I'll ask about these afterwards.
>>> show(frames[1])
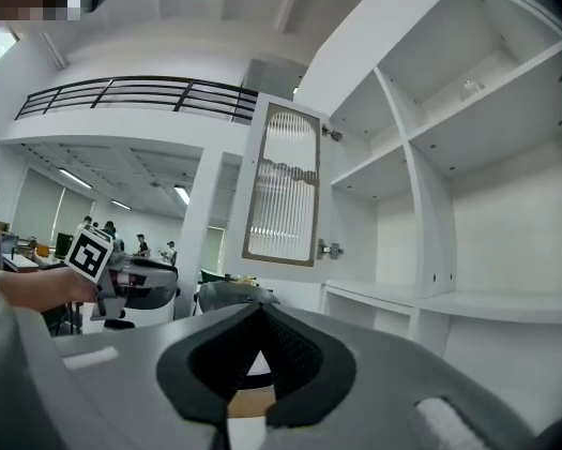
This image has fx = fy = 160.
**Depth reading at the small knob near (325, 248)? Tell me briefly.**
47.7 centimetres from the camera.

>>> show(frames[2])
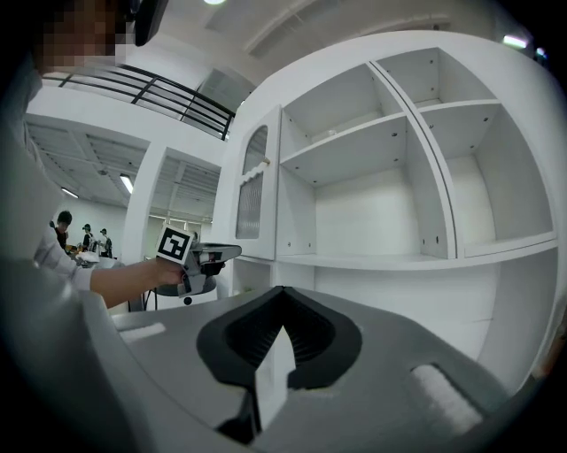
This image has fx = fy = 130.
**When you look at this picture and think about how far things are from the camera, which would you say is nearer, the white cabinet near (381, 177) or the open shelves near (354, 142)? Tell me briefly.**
The open shelves.

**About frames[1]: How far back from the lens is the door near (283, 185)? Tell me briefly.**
Estimated at 47.0 centimetres.

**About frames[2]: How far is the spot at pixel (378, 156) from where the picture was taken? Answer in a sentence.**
It's about 33.5 centimetres away.

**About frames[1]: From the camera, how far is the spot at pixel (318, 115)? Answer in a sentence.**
The camera is 56.6 centimetres from the spot at pixel (318, 115).

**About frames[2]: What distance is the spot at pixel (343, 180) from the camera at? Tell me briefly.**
Around 49.8 centimetres.

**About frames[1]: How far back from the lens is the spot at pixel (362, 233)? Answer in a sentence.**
It's roughly 54.1 centimetres from the lens.

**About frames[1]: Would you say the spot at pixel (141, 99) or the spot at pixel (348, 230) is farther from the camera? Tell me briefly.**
Probably the spot at pixel (141, 99).

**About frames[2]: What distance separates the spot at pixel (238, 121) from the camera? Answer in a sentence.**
Its depth is about 153.5 centimetres.

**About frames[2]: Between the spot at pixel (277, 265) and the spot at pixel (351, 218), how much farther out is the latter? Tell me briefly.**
9.0 centimetres.

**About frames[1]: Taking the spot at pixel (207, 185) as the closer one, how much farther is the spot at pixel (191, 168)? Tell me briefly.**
Roughly 82.8 centimetres farther from the camera.

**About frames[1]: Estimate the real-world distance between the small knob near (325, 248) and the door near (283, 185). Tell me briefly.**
Roughly 22.3 centimetres.

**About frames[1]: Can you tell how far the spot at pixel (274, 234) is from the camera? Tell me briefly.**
Close to 43.7 centimetres.

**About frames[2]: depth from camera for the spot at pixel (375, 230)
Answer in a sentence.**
It's roughly 40.5 centimetres from the lens.

